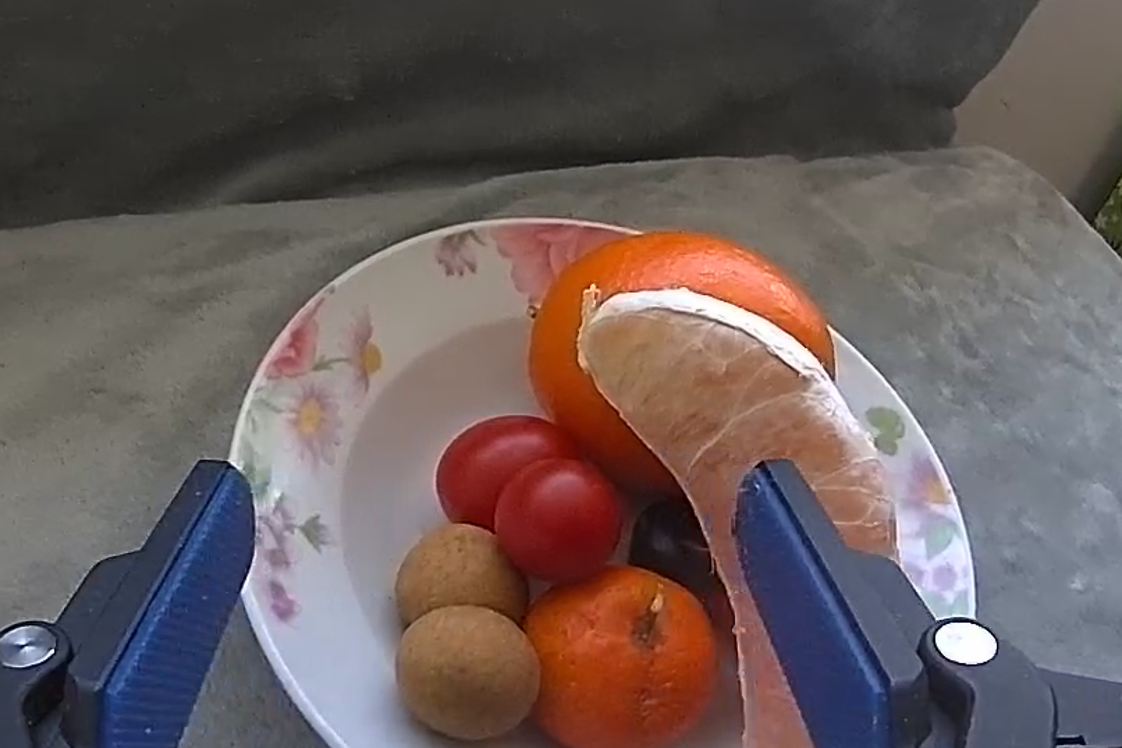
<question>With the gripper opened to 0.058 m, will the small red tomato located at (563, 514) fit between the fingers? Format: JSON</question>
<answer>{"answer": true}</answer>
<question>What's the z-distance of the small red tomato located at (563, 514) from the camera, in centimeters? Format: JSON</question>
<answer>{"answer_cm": 16.6}</answer>
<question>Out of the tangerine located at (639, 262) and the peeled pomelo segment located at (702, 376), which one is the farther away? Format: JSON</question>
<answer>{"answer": "tangerine"}</answer>
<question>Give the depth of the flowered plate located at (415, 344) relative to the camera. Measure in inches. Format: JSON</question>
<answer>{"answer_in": 8.5}</answer>
